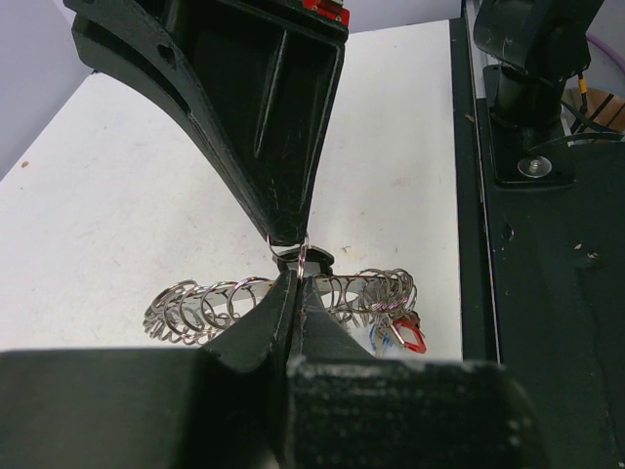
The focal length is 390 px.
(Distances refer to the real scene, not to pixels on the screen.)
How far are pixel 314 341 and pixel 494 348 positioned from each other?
0.879ft

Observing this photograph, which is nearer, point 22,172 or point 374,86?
point 374,86

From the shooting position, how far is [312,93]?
0.465 feet

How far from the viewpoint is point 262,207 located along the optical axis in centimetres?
14.0

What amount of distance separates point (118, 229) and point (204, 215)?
0.388 ft

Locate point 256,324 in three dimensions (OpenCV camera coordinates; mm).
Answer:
(-13, 21, 93)

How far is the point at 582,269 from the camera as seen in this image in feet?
1.033

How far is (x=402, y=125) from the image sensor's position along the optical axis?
1.531ft

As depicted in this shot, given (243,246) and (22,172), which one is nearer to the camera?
(243,246)

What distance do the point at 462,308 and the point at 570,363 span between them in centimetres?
8.4

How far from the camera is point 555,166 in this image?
1.219 ft

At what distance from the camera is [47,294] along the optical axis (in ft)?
1.461

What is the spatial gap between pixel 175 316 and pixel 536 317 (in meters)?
0.274

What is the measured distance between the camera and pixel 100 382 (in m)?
0.032

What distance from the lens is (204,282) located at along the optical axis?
40.1 cm

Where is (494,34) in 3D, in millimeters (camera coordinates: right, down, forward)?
(164, -181, 337)

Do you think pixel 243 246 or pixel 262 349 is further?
pixel 243 246
